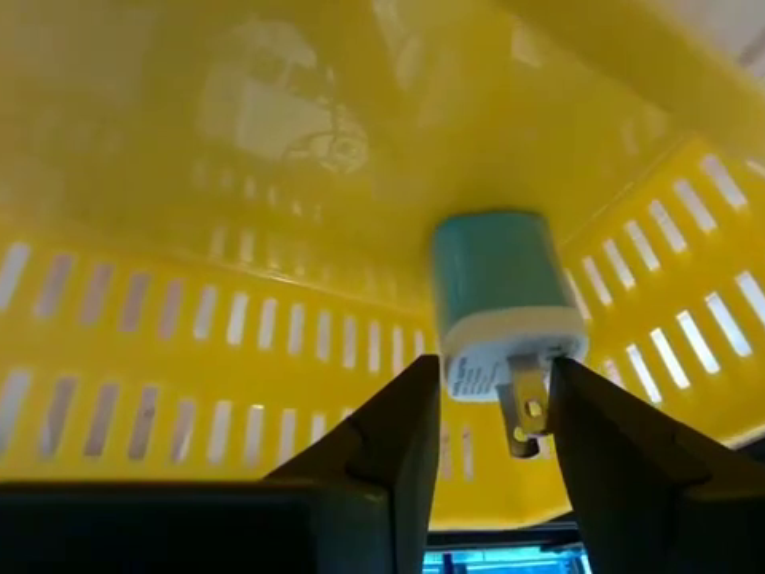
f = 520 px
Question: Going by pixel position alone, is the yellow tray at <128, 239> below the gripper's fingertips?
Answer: No.

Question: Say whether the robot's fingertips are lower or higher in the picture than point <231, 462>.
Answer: In the picture, the robot's fingertips appear higher than point <231, 462>.

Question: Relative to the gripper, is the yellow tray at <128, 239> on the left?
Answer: Yes

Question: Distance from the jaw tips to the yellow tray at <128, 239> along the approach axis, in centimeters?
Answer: About 1.4 cm.

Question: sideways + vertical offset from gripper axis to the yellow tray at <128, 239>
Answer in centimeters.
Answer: Move the gripper 8.1 cm to the left and 2.6 cm up.

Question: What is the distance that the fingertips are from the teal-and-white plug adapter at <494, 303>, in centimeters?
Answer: 1.7 cm from the fingertips.

